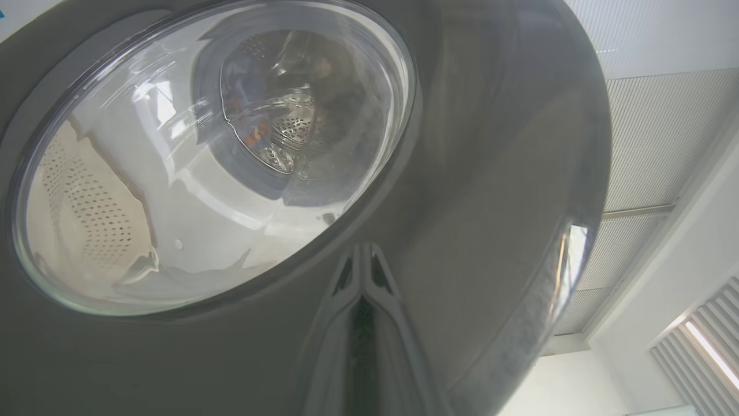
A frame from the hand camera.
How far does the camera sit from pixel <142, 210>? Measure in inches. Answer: Approx. 17.8 in
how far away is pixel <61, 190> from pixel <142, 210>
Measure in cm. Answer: Approx. 11.5 cm
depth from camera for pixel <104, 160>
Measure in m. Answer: Approx. 0.423 m
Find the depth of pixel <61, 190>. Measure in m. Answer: Approx. 0.413 m
